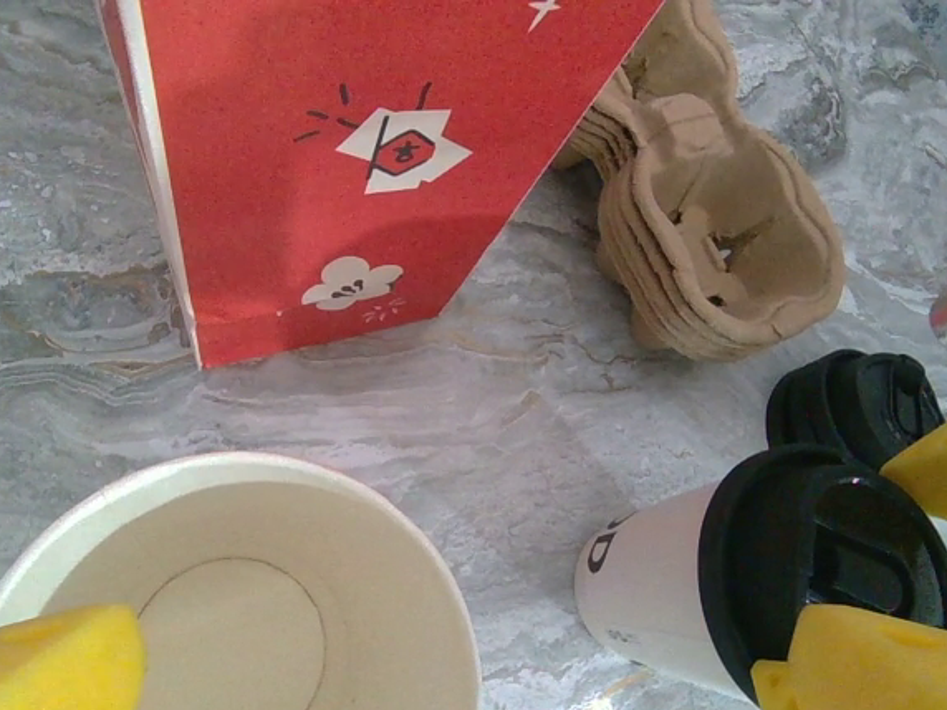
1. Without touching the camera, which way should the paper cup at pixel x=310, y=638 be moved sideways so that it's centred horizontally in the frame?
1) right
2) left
1
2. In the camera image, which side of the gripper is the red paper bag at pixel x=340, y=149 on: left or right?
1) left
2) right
1
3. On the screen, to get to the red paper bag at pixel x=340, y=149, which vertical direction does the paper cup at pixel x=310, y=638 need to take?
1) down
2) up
2
